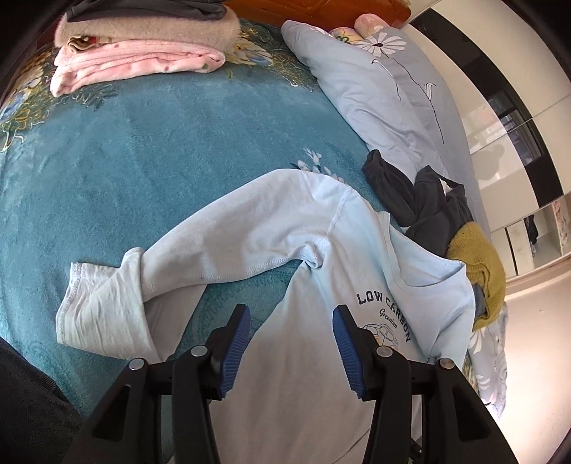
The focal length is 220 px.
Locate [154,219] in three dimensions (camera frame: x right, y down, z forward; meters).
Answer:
(-0.122, -0.029, 0.172)

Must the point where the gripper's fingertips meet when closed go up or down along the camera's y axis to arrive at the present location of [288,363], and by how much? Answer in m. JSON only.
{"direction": "down", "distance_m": 0.069}

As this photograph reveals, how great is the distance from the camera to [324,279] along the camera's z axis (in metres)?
0.23

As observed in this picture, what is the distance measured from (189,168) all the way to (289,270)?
0.507 feet

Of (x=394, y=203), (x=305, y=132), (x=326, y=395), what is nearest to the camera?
(x=326, y=395)

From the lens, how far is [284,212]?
0.23m

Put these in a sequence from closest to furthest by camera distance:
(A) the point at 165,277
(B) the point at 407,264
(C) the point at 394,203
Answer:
1. (A) the point at 165,277
2. (B) the point at 407,264
3. (C) the point at 394,203

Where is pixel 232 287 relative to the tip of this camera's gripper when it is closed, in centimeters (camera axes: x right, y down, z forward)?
(-5.1, -0.2, 5.9)

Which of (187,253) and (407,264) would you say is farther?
(407,264)

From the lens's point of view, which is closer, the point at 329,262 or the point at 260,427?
the point at 260,427

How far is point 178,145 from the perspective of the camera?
20.6cm

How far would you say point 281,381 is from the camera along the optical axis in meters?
0.17

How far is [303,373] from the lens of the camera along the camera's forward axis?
187 millimetres

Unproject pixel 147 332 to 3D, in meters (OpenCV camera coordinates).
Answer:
(-0.091, 0.052, 0.112)

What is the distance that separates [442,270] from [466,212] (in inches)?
11.13

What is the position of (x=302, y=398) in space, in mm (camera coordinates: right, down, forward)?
(13, 142, 177)

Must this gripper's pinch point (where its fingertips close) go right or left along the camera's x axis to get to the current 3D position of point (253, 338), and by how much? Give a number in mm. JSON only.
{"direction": "left", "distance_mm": 31}

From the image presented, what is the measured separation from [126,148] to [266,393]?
0.931ft

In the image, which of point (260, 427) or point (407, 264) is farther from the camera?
point (407, 264)

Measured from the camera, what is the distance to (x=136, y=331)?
109 mm

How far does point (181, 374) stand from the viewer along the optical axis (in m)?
0.06

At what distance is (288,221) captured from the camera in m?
0.24

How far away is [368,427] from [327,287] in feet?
0.66

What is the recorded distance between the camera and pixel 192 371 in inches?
2.49

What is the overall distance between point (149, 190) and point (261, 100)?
25.5cm

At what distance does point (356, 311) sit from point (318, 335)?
0.06m

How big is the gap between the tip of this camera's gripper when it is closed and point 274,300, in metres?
0.08
